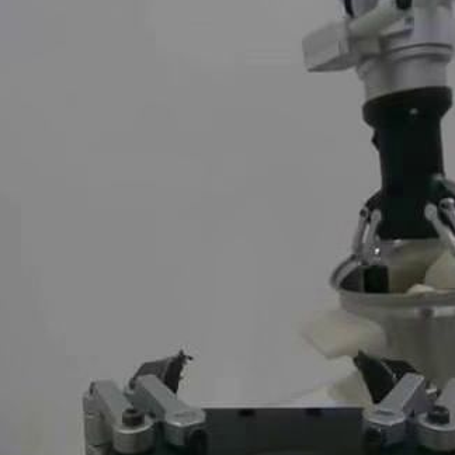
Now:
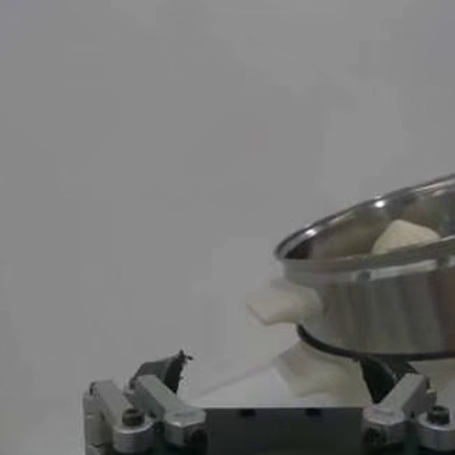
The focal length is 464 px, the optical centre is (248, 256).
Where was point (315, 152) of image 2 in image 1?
[362, 174]
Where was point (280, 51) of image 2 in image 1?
[327, 74]
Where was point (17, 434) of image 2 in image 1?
[67, 450]
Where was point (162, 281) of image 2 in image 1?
[208, 302]
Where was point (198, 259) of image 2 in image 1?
[244, 280]
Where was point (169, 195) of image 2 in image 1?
[216, 218]
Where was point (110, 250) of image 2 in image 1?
[158, 271]
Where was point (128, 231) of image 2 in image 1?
[176, 252]
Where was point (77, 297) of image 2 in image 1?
[127, 316]
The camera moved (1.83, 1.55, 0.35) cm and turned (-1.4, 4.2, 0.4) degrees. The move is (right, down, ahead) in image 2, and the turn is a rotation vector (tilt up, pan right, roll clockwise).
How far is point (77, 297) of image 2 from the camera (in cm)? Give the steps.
In image 1: (127, 316)
Lens distortion: small
Corrected for the turn = (127, 316) rotated by (1.4, -4.2, -0.4) degrees = (91, 307)
Parallax in x = 91 − 77 = 14 px
Pixels from centre = 91 − 248 = -157 px
Depth = (focal length × move right − pixels from centre × move ahead) ÷ parallax = (464 × 1.83 − (-157) × 0.35) ÷ 14 = (849.12 − (-54.95)) ÷ 14 = 904.07 ÷ 14 = 64.6 cm
